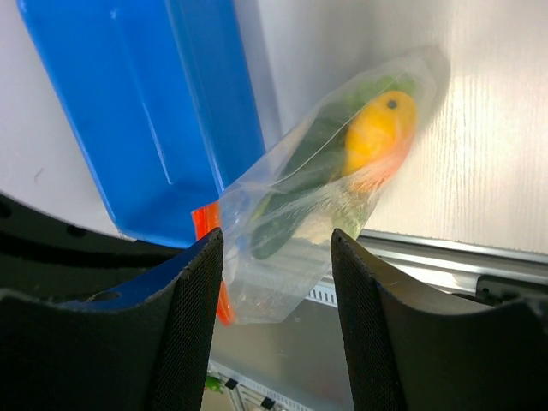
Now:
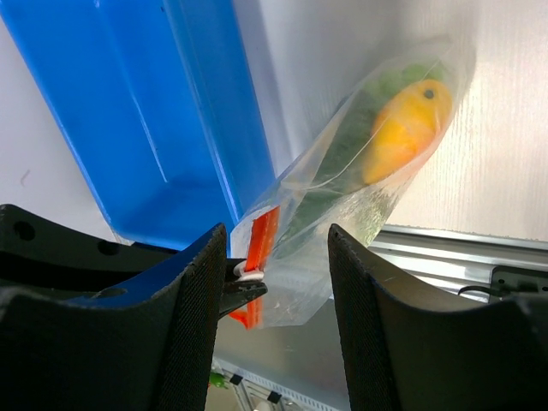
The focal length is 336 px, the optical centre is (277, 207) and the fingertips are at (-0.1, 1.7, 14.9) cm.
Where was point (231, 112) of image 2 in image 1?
[229, 117]
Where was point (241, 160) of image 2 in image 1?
[237, 163]
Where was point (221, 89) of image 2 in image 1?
[220, 95]
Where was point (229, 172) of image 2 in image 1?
[224, 174]
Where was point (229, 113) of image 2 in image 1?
[227, 118]
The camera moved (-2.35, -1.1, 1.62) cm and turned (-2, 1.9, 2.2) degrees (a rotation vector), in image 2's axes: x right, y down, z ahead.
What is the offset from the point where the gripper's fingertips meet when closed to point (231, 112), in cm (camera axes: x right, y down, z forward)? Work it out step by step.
In image 1: (229, 117)
Lens distortion: small
Corrected for the turn = (229, 117) rotated by (2, -1.9, -2.2) degrees = (213, 106)
Parallax in x = 213 - 231 = -18 px
Pixels from centre = 213 - 277 = -64 px
Depth = (focal length * move right - pixels from centre * move ahead) / parallax = (336 * (-2.35) - (-64) * 1.62) / (-18) = (-789.6 - (-103.68)) / (-18) = -685.92 / (-18) = 38.1 cm
Right of the camera = (x - centre x) * depth / focal length = (231 - 277) * 38.1 / 336 = -5.2 cm
Down from the camera = (y - centre y) * depth / focal length = (112 - 207) * 38.1 / 336 = -10.8 cm
Offset = (right, down, depth) - fingertips = (-5.2, -10.8, 38.1) - (-0.1, 1.7, 14.9) = (-5.1, -12.5, 23.2) cm
Would closing now pinch that exact spot? no
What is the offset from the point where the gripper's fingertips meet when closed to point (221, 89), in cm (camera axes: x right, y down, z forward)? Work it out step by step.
In image 1: (220, 95)
Lens distortion: small
Corrected for the turn = (220, 95) rotated by (2, -1.9, -2.2) degrees = (203, 84)
Parallax in x = 203 - 221 = -18 px
Pixels from centre = 203 - 277 = -74 px
Depth = (focal length * move right - pixels from centre * move ahead) / parallax = (336 * (-2.35) - (-74) * 1.62) / (-18) = (-789.6 - (-119.88)) / (-18) = -669.72 / (-18) = 37.2 cm
Right of the camera ~ -6.3 cm
Down from the camera ~ -13.2 cm
Offset = (right, down, depth) - fingertips = (-6.3, -13.2, 37.2) - (-0.1, 1.7, 14.9) = (-6.2, -14.9, 22.3) cm
Would closing now pinch that exact spot? no
